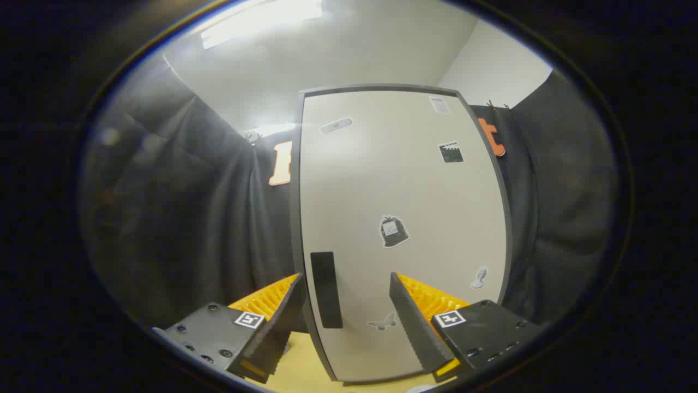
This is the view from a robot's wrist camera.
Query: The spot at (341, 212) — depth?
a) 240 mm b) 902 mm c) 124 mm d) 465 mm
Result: a
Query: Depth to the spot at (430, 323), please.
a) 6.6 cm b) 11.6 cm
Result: a
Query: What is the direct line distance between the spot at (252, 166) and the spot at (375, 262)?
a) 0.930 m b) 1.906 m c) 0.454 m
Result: a
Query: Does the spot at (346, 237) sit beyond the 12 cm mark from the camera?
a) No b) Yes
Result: b
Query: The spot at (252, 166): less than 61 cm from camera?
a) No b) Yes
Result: a
